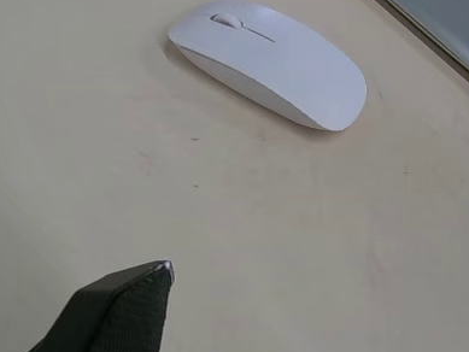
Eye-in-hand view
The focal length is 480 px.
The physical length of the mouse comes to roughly 110 millimetres.
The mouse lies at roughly 253 millimetres from the camera.
